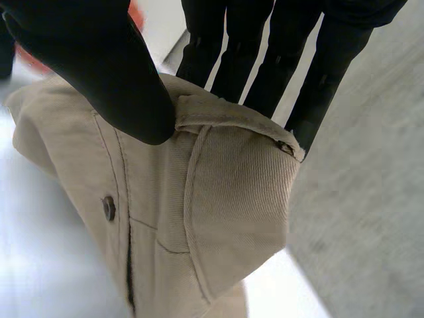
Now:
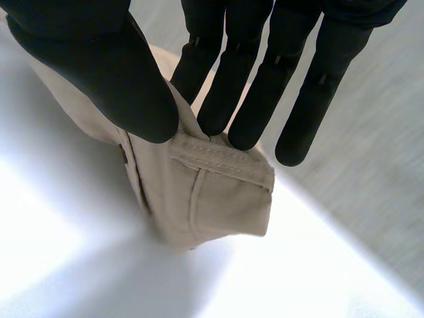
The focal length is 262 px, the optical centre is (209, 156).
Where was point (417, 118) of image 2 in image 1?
out of view
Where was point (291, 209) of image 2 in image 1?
[283, 287]
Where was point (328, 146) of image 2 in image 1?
[334, 231]
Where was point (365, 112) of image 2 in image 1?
[376, 210]
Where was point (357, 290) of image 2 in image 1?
out of view
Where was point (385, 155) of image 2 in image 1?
[388, 257]
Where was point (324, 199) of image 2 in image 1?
[321, 280]
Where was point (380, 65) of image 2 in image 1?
[399, 171]
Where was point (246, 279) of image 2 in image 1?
out of view
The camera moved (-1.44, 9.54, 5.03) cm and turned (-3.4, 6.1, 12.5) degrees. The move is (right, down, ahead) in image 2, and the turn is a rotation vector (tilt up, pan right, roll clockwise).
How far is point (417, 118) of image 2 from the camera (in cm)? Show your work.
Same point in image 1: out of view, so can't triangulate
Depth by eye ≈ 47.3 cm
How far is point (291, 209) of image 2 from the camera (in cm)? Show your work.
Same point in image 1: (283, 287)
Lens distortion: small
Corrected for the turn = (283, 287) rotated by (3.4, -6.1, -12.5) degrees = (276, 250)
Disparity in y = 250 - 209 = 41 px
Pixels from centre = 250 - 156 = 94 px
Depth = (focal length · move down - pixels from centre · move ahead) / disparity = (262 · 9.54 - 94 · 5.03) / 41 = (2499.48 - 472.82) / 41 = 2026.66 / 41 = 49.4 cm
